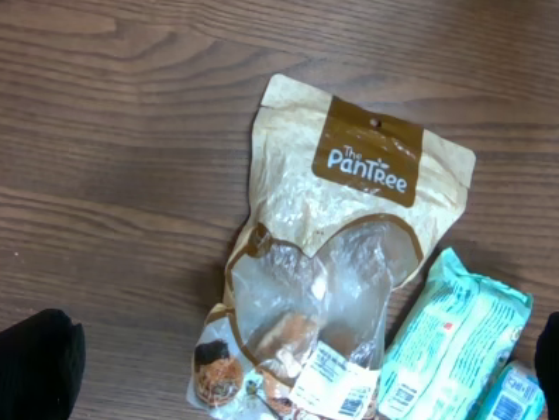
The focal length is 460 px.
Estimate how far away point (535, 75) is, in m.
0.331
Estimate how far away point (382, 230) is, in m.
0.285
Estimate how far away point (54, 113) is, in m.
0.301
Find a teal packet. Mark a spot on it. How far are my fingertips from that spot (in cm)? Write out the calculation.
Where the fingertips would meet: at (291, 338), depth ≈ 9.5 cm
Teal packet: at (458, 334), depth ≈ 30.2 cm
Ahead = object depth − fingertip depth = 30.2 − 9.5 = 20.7 cm
Right of the fingertips ≈ 10.8 cm
Down from the fingertips ≈ 7.1 cm
Distance = √(ahead² + right² + down²) = √(20.7² + 10.8² + 7.1²) = 24.4 cm
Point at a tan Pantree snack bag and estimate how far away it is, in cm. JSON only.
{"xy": [361, 179], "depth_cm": 28.5}
